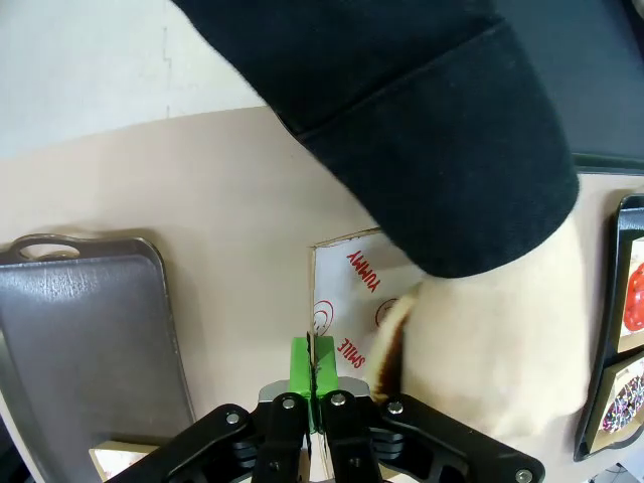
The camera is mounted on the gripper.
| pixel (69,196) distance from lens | 30.8 cm. |
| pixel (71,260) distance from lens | 31.3 cm. |
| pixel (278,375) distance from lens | 34.5 cm. |
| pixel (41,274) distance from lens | 31.3 cm. |
